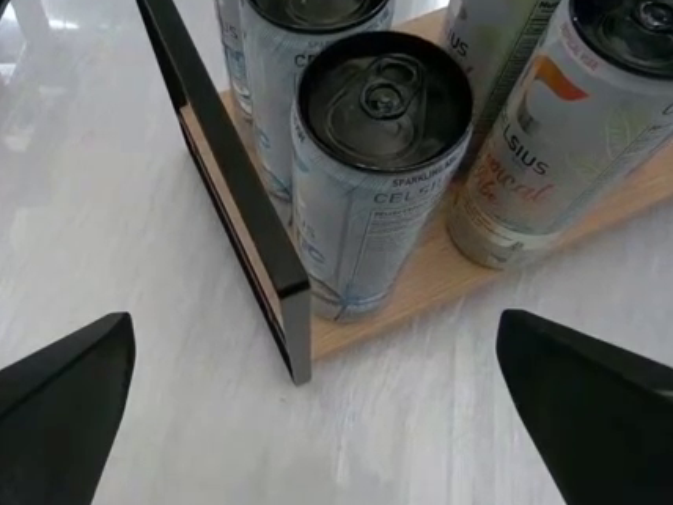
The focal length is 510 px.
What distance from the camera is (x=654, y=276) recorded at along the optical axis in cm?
36.2

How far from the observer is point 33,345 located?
318mm

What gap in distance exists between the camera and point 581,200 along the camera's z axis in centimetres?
24.2

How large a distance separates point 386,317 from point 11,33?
0.426m

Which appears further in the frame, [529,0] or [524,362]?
[529,0]

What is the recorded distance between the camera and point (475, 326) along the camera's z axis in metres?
0.341

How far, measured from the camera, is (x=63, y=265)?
0.342m

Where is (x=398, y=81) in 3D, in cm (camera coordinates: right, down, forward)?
(1.9, -5.4, 16.5)

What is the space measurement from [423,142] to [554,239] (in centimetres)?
15.7

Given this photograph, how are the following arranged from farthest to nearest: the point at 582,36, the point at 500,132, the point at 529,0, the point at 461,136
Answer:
the point at 500,132 > the point at 529,0 > the point at 582,36 > the point at 461,136

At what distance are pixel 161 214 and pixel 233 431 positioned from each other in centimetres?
16.3

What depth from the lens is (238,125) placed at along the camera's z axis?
339 millimetres

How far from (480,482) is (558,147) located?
0.195 meters

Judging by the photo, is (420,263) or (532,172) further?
(420,263)

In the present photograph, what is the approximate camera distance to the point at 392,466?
0.302 m

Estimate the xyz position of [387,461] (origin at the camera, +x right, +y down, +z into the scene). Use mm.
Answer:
(29, 123, 303)

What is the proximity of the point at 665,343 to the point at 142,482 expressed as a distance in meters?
0.333

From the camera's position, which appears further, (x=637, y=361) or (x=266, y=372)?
(x=266, y=372)

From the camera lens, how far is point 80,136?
0.390 m

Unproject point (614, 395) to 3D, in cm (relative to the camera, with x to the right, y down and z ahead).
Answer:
(4.3, 2.2, 8.5)

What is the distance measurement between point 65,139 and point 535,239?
0.349m

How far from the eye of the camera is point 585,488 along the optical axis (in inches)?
3.55

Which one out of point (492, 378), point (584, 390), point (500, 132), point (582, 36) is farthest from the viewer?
point (492, 378)
